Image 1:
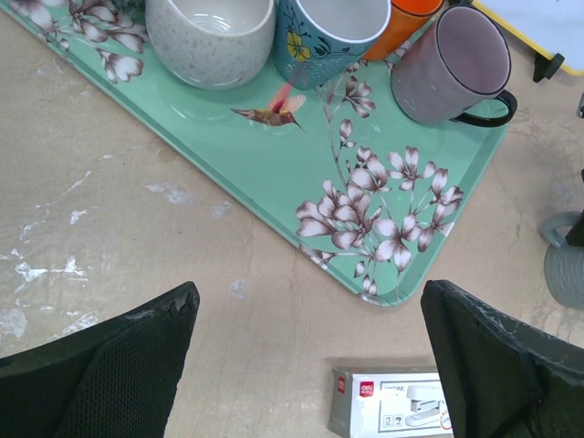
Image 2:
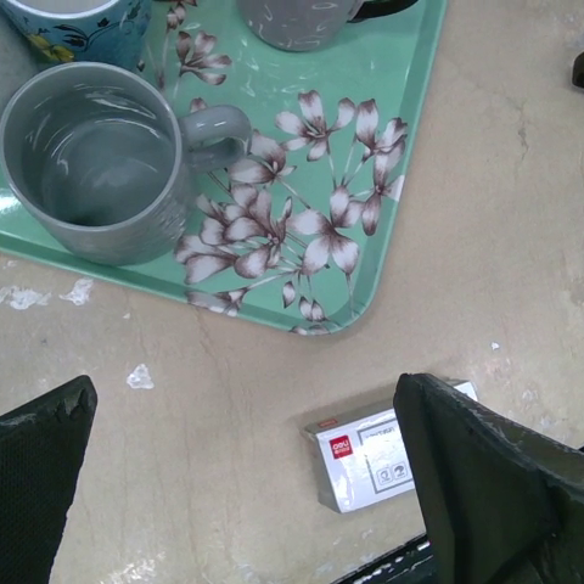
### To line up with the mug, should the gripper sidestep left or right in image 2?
Left

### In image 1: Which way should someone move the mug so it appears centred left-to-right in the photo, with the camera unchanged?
Left

